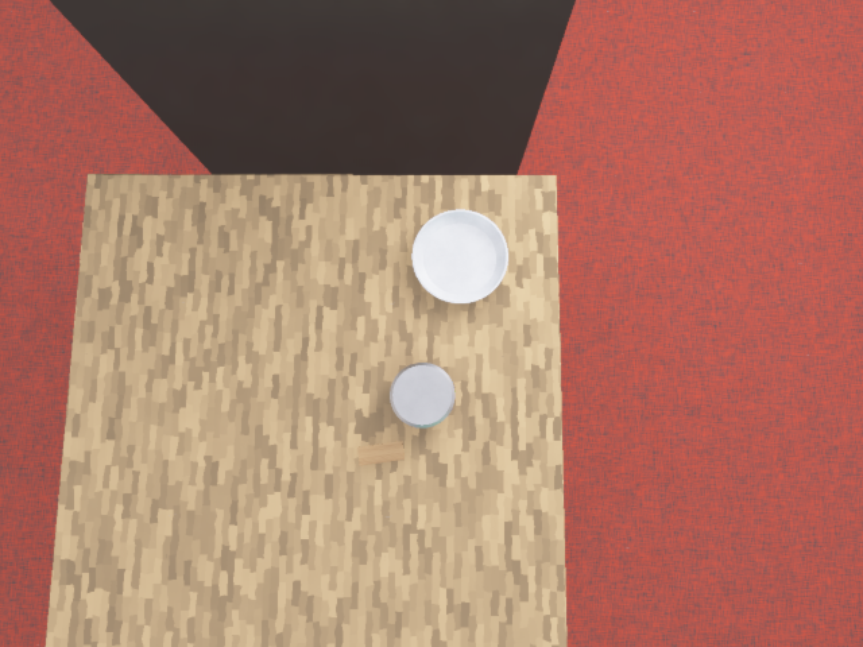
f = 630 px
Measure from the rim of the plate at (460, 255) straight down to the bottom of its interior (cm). 1.5
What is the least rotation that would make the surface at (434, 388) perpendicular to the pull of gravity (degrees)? 0
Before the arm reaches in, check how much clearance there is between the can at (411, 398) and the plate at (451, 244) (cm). 8.8
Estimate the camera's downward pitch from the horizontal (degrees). 82
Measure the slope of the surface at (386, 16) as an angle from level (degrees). 90
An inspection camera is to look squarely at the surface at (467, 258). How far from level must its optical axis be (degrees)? 90
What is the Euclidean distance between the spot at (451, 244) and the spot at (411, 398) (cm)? 22.2
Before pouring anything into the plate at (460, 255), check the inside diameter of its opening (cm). 12.6
